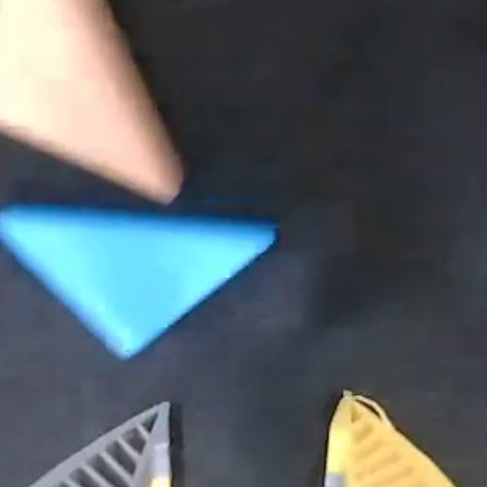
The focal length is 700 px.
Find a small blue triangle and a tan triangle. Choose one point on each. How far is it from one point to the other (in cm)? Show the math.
Small blue triangle: pixel (131, 272), depth ≈ 13.0 cm
Tan triangle: pixel (59, 86), depth ≈ 11.3 cm
Offset in the image plane ≈ 3.0 cm
Depth offset = 13.0 − 11.3 = 1.7 cm
Straight-line distance = √(offset in the image plane² + depth offset²) = √(3.0² + 1.7²) = 3.4 cm
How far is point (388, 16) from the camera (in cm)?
12.1
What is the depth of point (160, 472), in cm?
11.6
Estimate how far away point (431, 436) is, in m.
0.159
